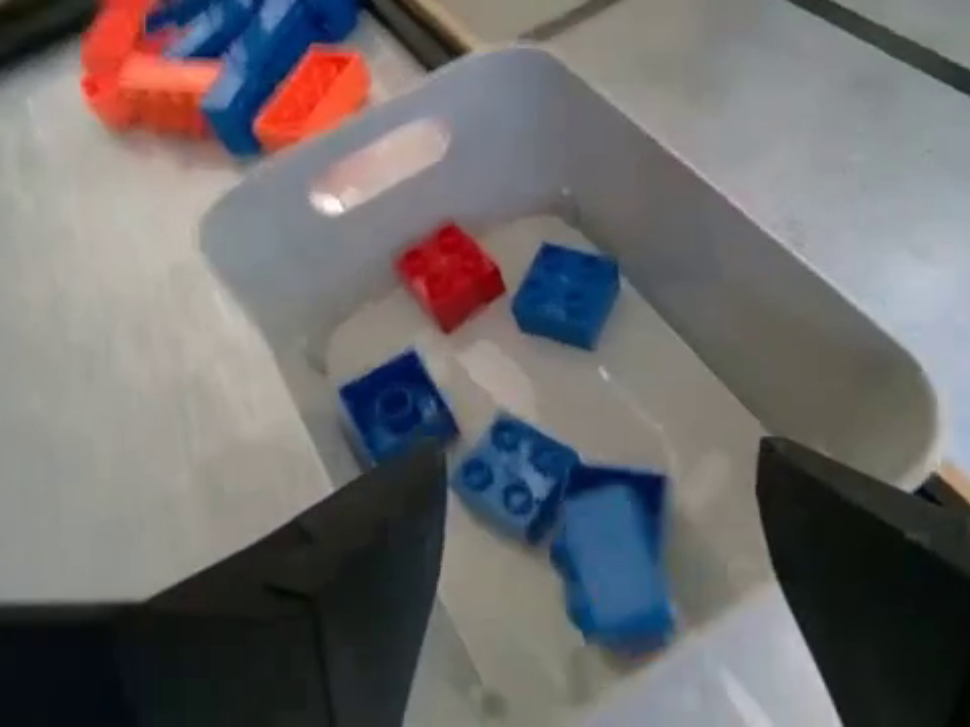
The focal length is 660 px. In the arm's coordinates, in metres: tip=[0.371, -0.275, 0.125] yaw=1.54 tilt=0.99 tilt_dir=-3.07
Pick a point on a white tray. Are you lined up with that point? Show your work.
White tray: at (736, 223)
Going straight down, the gripper lands at: (621, 613)
Offset right in the image ≈ 0.041 m
Offset up in the image ≈ 0.088 m
Image right, in the arm's axes = (cos(yaw), sin(yaw)) = (cos(1.54), sin(1.54)) = (0.031, 1.000)
Image up, in the arm's axes = (-sin(yaw), cos(yaw)) = (-1.000, 0.031)
Move = offset right · image right + offset up · image up = 0.041 · (0.031, 1.000) + 0.088 · (-1.000, 0.031) = (-0.087, 0.044) m
Goal = tip + move = (0.371, -0.275) + (-0.087, 0.044) = (0.284, -0.231) m
Distance to move = √((-0.087)² + 0.044²) = 0.097 m
Lined up (within 0.02 m)? 0.097 ≥ 0.02, so no
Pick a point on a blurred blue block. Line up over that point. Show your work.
Blurred blue block: at (609, 564)
Going straight down, the gripper lands at: (621, 613)
Offset right in the image ≈ -0.002 m
Offset up in the image ≈ 0.014 m
Image right, in the arm's axes = (cos(yaw), sin(yaw)) = (cos(1.54), sin(1.54)) = (0.031, 1.000)
Image up, in the arm's axes = (-sin(yaw), cos(yaw)) = (-1.000, 0.031)
Move = offset right · image right + offset up · image up = -0.002 · (0.031, 1.000) + 0.014 · (-1.000, 0.031) = (-0.014, -0.002) m
Goal = tip + move = (0.371, -0.275) + (-0.014, -0.002) = (0.357, -0.277) m
Distance to move = √((-0.014)² + (-0.002)²) = 0.014 m
Lined up before the move (within 0.02 m)? 0.014 < 0.02, so yes
